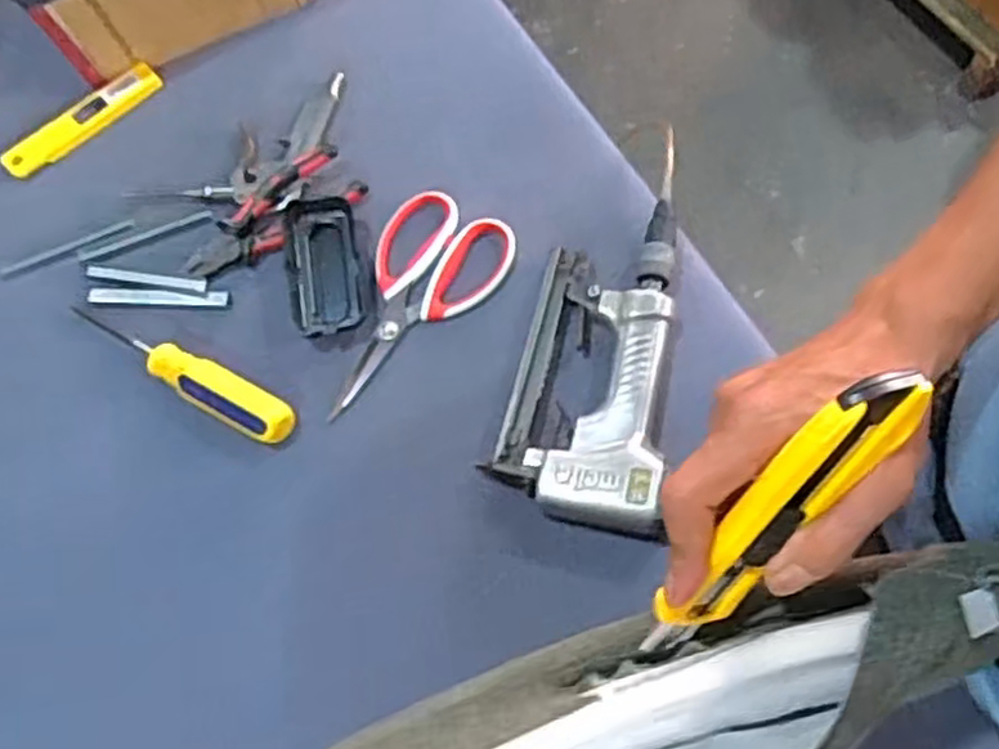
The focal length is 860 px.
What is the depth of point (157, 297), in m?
0.645
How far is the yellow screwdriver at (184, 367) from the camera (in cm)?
62.1
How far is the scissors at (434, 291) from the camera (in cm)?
65.0
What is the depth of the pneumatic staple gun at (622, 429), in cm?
62.7
